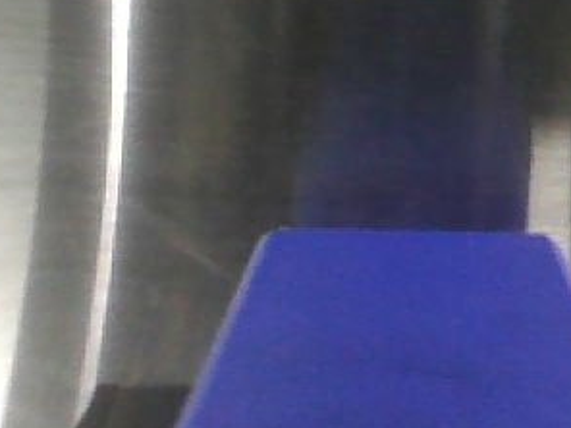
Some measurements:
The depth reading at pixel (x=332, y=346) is 9 cm.
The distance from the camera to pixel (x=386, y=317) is 10 cm.
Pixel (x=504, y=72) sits 16 cm from the camera.
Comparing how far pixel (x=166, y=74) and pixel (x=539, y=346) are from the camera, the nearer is pixel (x=539, y=346).
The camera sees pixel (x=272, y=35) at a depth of 16 cm.
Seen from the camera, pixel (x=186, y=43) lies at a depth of 16 cm.
